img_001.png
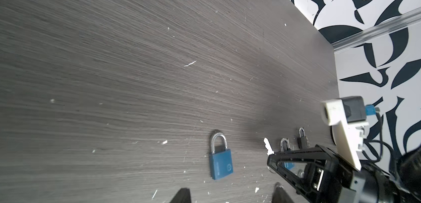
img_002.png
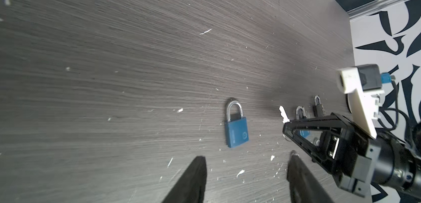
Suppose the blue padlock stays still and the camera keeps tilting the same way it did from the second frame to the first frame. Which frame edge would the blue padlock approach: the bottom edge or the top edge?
the bottom edge
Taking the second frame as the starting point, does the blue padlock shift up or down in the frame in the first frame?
down
